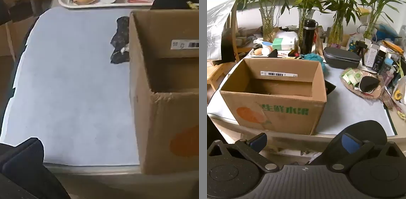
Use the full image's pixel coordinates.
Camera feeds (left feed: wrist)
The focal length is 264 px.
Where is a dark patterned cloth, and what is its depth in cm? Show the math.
Location: (120, 40)
Opposite edges: (119, 17), (119, 63)
Size in pixels = 63 − 17 = 46 px
Physical size ≈ 9.2 cm
Depth = focal length × physical size / size in pixels = 264 × 9.2 / 46 = 52.8 cm
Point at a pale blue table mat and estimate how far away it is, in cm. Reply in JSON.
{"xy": [74, 99], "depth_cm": 46.1}
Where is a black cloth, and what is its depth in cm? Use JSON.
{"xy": [168, 0], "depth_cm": 44.8}
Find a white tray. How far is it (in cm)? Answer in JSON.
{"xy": [74, 5], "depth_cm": 66.9}
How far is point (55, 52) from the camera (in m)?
0.552
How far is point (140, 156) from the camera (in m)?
0.359
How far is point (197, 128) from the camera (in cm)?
28.2
